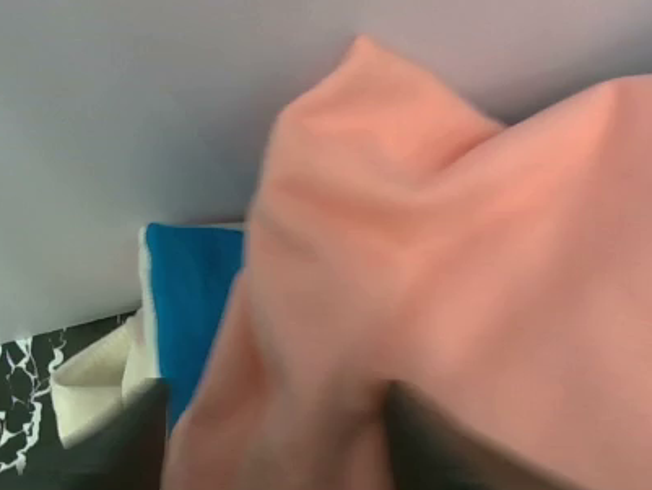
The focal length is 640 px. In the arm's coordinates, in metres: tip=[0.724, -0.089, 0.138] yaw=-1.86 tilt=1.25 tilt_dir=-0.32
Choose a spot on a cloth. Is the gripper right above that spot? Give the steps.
Cloth: at (574, 277)
Going straight down, the gripper lands at: (275, 396)
Gap right in the picture ~ 0.075 m
Gap up in the picture ~ 0.031 m
Picture right, in the arm's axes = (cos(yaw), sin(yaw)) = (cos(-1.86), sin(-1.86)) = (-0.285, -0.958)
Picture up, in the arm's axes = (-sin(yaw), cos(yaw)) = (0.958, -0.285)
Move = gap right * picture right + gap up * picture up = 0.075 * (-0.285, -0.958) + 0.031 * (0.958, -0.285) = (0.008, -0.081) m
Target = tip + move = (0.724, -0.089) + (0.008, -0.081) = (0.732, -0.170) m
Distance to move = sqrt(0.008**2 + (-0.081)**2) = 0.081 m
Lined up (within 0.02 m)? 0.081 >= 0.02, so no
